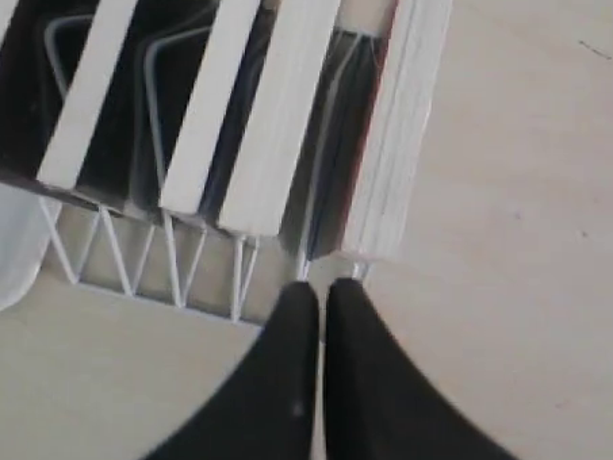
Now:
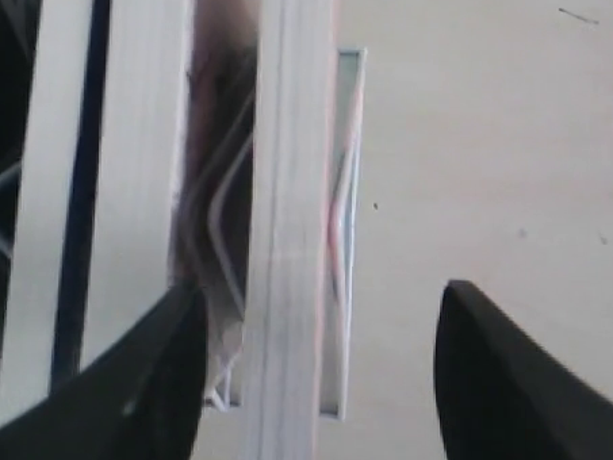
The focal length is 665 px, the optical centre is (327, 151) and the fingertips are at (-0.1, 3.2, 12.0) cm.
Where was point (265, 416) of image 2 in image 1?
[366, 222]
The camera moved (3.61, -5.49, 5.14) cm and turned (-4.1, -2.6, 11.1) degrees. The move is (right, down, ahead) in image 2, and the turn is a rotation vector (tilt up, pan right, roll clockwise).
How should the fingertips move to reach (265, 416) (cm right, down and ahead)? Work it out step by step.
Same point in image 1: (366, 222)
Lens distortion: small
Without the rotation = (366, 222) rotated by (4.1, 2.6, -11.1) degrees = (404, 163)
Shift in y = 163 - 416 = -253 px
Pixels from centre = 163 - 151 = 12 px
Depth = (focal length * move down - pixels from centre * move ahead) / shift = (665 * (-5.49) - 12 * 5.14) / (-253) = (-3650.85 - 61.68) / (-253) = -3712.53 / (-253) = 14.7 cm
Right of the camera = (x - centre x) * depth / focal length = (265 - 327) * 14.7 / 665 = -1.4 cm
Down from the camera = (y - centre y) * depth / focal length = (416 - 151) * 14.7 / 665 = 5.9 cm
Offset = (right, down, depth) - fingertips = (-1.4, 5.9, 14.7) - (-0.1, 3.2, 12.0) = (-1.3, 2.7, 2.7) cm
Is that point where the fingertips would close? no
